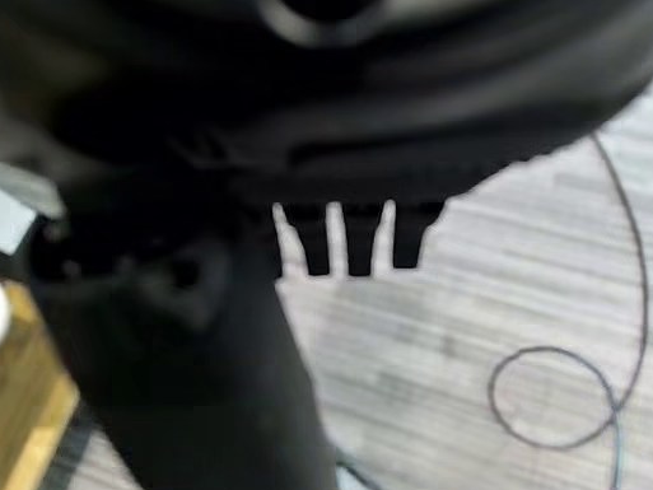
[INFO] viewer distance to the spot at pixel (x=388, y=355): 22.3 inches
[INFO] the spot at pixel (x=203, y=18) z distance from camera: 1.7 inches
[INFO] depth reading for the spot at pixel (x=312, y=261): 5.9 inches
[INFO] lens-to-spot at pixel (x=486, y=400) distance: 20.5 inches
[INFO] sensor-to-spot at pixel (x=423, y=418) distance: 20.6 inches
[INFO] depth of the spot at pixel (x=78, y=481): 22.2 inches
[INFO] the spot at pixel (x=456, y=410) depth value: 20.5 inches
